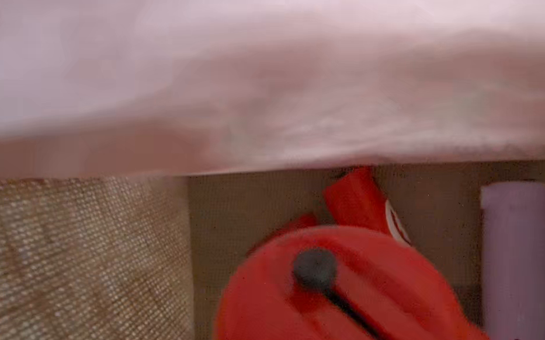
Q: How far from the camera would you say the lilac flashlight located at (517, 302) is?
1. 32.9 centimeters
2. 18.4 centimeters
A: 2.
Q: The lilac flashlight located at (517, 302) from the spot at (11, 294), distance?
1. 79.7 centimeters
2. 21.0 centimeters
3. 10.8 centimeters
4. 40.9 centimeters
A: 2.
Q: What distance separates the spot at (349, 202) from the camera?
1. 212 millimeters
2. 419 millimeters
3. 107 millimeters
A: 1.
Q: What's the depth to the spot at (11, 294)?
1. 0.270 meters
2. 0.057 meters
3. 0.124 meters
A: 3.
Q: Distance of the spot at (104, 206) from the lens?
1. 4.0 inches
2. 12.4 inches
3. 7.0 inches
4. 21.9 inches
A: 3.
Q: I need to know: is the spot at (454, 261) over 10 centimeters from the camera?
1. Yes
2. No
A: 1.
